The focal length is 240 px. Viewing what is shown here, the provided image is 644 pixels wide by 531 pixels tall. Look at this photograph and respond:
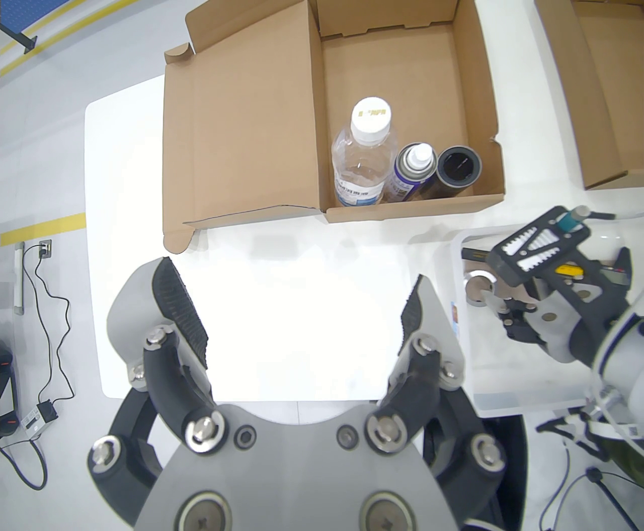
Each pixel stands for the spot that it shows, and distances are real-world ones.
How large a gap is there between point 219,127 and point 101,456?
0.413 m

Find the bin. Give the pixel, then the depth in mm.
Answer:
(459,250), 328 mm

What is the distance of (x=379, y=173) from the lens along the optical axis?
233 millimetres

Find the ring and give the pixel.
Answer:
(475, 287)

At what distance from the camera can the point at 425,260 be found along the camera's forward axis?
0.344m

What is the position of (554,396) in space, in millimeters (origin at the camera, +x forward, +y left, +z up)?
(308, -351, -180)

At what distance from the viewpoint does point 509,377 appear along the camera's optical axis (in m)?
0.320

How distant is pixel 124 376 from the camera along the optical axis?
43.8 centimetres

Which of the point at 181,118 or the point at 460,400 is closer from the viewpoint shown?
the point at 460,400

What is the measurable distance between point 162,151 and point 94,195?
6.76 inches

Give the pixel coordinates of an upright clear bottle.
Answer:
[363, 155]

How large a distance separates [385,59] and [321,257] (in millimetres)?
319

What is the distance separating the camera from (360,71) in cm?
35.9

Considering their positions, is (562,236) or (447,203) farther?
(447,203)

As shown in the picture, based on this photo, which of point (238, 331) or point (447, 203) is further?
point (238, 331)

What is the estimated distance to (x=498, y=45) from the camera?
0.325m

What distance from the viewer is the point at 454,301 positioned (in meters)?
0.332

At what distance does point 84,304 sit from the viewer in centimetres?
133.4

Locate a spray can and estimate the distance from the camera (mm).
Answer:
[413, 171], 252 mm

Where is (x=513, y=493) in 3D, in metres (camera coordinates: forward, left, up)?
(0.628, -0.619, -0.664)

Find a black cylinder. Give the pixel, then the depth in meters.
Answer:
(459,168), 0.283 meters

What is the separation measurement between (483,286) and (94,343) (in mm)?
1800
